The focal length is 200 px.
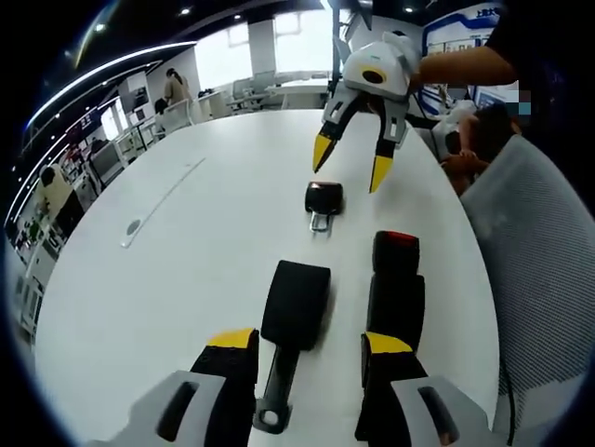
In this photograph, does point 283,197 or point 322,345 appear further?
point 283,197

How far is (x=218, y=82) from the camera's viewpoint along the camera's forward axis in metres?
3.23

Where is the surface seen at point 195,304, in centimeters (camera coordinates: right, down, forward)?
(-12.6, 7.4, 18.7)

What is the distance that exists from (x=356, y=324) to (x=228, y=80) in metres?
5.14

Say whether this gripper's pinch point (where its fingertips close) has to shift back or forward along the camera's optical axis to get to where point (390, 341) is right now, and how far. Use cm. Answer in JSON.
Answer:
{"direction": "back", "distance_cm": 2.9}

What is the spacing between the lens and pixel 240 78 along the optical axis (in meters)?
3.13

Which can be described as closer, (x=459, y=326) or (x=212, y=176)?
(x=459, y=326)

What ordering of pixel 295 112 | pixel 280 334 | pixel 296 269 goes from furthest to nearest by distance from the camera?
1. pixel 295 112
2. pixel 296 269
3. pixel 280 334

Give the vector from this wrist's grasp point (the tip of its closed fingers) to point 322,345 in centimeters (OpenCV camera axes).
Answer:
(1.0, 3.9, 4.4)

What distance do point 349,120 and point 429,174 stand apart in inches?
8.78

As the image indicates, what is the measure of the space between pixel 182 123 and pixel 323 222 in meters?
3.12

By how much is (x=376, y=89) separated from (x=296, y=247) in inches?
8.55

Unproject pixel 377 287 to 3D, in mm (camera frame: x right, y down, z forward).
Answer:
(62, 43, 161)

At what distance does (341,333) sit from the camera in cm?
16.5

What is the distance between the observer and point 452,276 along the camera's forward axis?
191mm

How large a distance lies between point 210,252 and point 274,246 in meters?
0.09

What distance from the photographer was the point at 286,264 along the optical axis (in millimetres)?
181

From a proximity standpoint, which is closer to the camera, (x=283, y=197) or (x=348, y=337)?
(x=348, y=337)

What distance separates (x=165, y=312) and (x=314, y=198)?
0.785 feet

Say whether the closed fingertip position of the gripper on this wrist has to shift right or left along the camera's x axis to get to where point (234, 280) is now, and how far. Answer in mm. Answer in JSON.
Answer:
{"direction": "left", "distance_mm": 85}

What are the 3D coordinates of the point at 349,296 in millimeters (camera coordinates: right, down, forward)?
(42, 59, 189)

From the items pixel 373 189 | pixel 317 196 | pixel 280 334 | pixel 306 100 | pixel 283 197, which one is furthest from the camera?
pixel 306 100

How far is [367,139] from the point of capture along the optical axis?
1.428ft

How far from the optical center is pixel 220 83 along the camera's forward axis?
324.6cm

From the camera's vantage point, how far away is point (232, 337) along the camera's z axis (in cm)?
9.0

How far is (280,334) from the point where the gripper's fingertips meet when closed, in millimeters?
45

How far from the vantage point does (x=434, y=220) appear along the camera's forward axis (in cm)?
25.0
